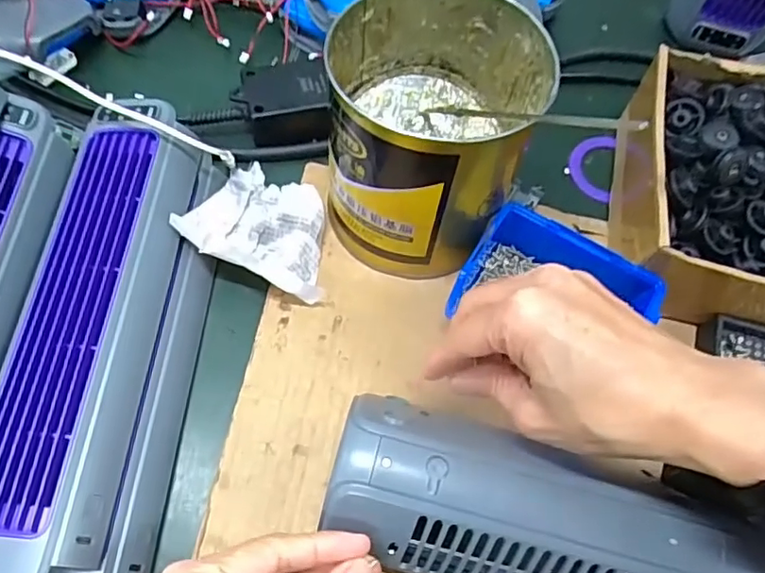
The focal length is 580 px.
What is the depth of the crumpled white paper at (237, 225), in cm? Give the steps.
Opposite edges: (169, 218), (322, 292)
True size ~ 11.2 cm
Apparent size = sqrt((322 - 169)**2 + (292 - 218)**2) = 170 px
Distance = focal length * true size / apparent size = 580 * 11.2 / 170 = 38.2 cm
